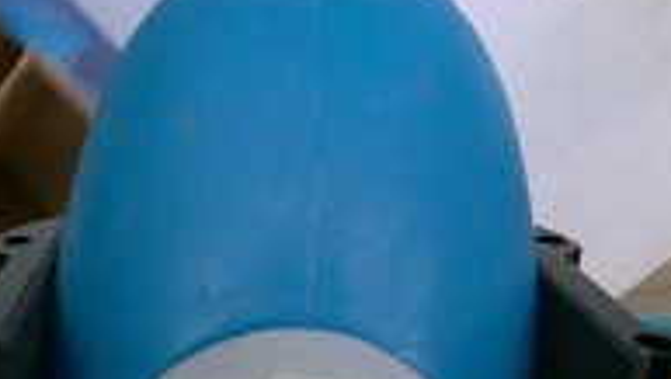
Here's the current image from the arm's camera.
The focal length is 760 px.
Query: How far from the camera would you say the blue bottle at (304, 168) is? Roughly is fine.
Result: The blue bottle at (304, 168) sits about 8 centimeters away.
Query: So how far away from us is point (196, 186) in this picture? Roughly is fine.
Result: Roughly 8 centimeters from the viewpoint.
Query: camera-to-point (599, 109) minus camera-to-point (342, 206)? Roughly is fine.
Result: Estimated 36 centimeters.
